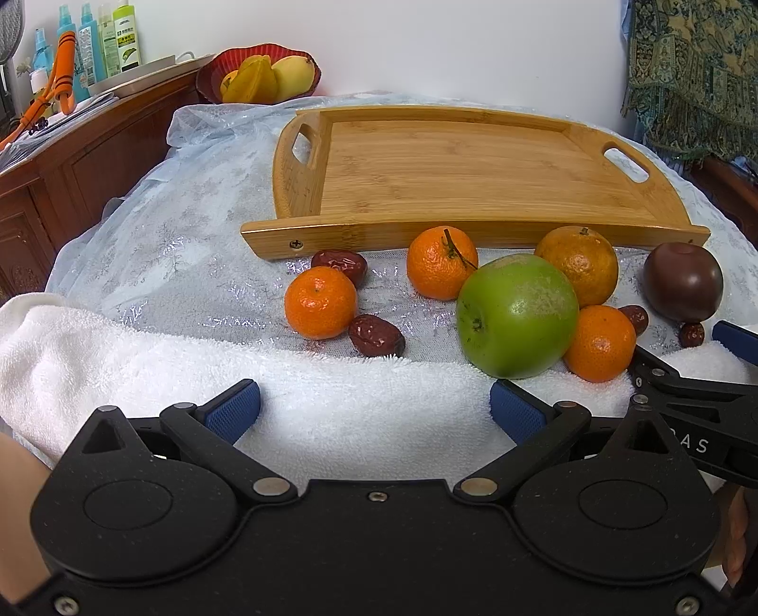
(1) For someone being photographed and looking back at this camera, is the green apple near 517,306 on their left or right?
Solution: left
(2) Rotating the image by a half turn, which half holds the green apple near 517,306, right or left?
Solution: left
